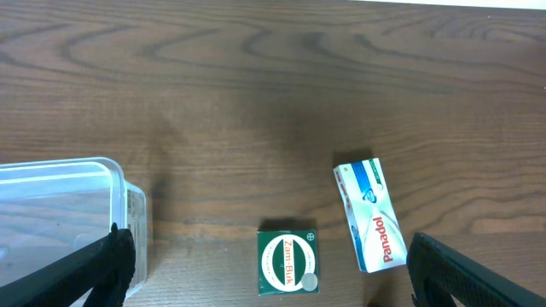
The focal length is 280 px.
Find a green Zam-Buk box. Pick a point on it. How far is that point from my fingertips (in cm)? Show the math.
Where the fingertips would meet: pixel (269, 253), depth ≈ 9.5 cm
Green Zam-Buk box: pixel (287, 247), depth ≈ 29.0 cm
Ahead = object depth - fingertip depth = 29.0 - 9.5 = 19.5 cm
Right of the fingertips ≈ 1.8 cm
Down from the fingertips ≈ 6.5 cm
Straight-line distance = √(ahead² + right² + down²) = √(19.5² + 1.8² + 6.5²) = 20.6 cm
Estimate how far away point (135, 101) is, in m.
0.35
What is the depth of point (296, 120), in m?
0.36
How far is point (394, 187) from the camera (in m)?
0.35
